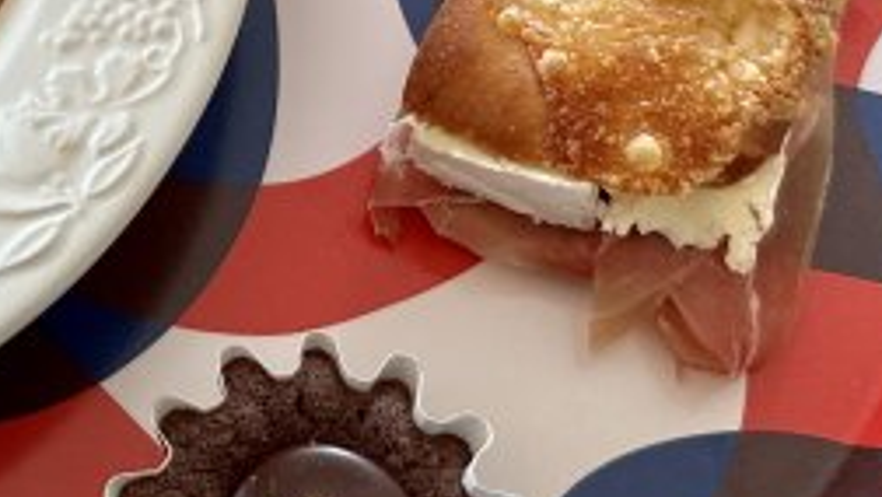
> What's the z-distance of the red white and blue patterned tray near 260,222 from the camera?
Roughly 50.4 cm
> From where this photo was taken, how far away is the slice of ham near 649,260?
Roughly 49.6 cm
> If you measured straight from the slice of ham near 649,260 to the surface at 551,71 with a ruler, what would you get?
Roughly 3.6 cm
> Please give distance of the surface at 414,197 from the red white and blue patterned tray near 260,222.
Roughly 2.7 cm
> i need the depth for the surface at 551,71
Roughly 49.4 cm
